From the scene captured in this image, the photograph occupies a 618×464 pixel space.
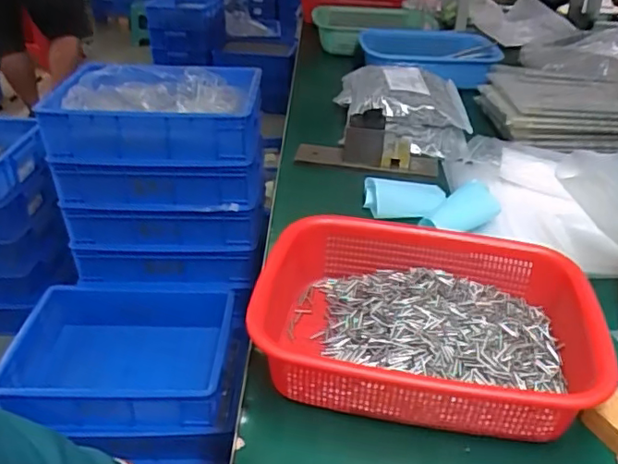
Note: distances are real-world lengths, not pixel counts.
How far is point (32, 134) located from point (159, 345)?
0.61 meters

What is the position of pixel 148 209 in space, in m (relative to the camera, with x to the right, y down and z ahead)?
(-0.331, -0.047, 1.188)

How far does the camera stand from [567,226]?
72.2 centimetres

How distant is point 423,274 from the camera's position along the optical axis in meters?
0.57

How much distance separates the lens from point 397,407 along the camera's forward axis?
44.5 cm

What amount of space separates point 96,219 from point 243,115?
39.5 cm

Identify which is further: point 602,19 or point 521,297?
point 602,19

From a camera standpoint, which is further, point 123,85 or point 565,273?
point 123,85

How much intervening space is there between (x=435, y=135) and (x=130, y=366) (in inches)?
33.48

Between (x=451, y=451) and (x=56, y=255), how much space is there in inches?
52.22

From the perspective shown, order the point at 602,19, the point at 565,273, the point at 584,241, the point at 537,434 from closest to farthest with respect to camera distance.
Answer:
the point at 537,434, the point at 565,273, the point at 584,241, the point at 602,19

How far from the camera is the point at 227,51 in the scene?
270.4 cm

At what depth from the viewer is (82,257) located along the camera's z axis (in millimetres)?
1261

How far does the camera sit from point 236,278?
1.27m

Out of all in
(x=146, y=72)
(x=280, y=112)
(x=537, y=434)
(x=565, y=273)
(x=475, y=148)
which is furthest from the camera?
(x=280, y=112)

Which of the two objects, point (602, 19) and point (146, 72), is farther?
point (602, 19)

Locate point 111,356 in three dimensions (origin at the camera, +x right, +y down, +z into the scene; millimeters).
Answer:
(-442, 278, 1301)

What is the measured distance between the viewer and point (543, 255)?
534mm

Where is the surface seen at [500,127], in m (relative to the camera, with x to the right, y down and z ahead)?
(0.320, -0.175, 0.924)

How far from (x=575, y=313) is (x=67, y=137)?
945 mm

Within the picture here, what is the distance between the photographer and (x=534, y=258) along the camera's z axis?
21.26 inches

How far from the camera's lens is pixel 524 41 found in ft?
4.67

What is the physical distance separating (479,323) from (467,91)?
0.73 m
